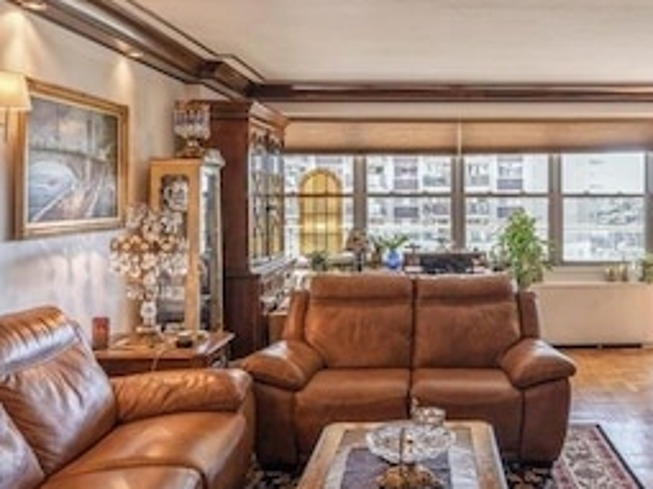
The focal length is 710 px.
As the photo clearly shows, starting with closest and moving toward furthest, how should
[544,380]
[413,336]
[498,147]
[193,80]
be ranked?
[544,380], [413,336], [193,80], [498,147]

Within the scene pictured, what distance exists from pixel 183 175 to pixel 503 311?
7.27ft

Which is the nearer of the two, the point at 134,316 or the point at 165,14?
the point at 165,14

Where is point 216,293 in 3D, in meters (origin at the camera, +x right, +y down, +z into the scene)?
(-0.71, 0.32, 5.15)

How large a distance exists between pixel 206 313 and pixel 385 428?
8.32ft

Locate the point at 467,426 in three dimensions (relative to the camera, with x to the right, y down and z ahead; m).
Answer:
(0.62, 0.77, 3.03)

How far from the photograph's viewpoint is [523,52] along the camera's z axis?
4673mm

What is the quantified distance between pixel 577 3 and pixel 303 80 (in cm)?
309

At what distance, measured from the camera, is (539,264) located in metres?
6.52

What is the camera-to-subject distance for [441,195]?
7002 mm

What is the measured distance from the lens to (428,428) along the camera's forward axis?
260 centimetres

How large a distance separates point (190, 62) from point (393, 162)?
2.54 m

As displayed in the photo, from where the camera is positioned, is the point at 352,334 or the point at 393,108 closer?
the point at 352,334

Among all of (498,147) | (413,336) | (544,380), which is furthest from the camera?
(498,147)

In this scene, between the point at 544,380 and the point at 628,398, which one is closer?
the point at 544,380

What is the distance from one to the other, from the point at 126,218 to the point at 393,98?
282 centimetres

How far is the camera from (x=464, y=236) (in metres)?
7.01

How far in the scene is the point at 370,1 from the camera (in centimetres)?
356

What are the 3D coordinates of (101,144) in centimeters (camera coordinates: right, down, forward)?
(-123, -58, 430)

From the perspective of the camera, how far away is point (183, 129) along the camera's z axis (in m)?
5.19

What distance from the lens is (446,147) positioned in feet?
22.1

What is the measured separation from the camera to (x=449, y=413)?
144 inches

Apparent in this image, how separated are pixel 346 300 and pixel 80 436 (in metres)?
1.73
